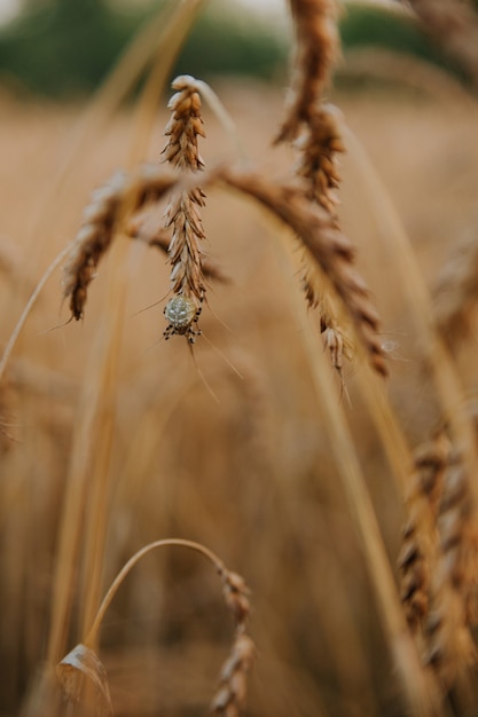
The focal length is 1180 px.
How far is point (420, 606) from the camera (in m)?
0.441
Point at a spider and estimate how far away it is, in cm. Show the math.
Location: (182, 317)
Opposite edges: (180, 296), (188, 343)
Size in pixels = sqrt((188 - 180)^2 + (343 - 296)^2) = 48 px
True size ≈ 1.6 cm
Depth = focal length * true size / size in pixels = 1180 * 1.6 / 48 = 39.3 cm
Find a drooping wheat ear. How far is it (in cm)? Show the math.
Location: (186, 210)
Opposite edges: (186, 75), (190, 340)
Size in pixels = sqrt((190 - 186)^2 + (340 - 75)^2) = 265 px
True size ≈ 8.6 cm
Depth = focal length * true size / size in pixels = 1180 * 8.6 / 265 = 38.3 cm
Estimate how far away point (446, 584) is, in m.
0.410
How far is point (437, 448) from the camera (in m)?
0.451
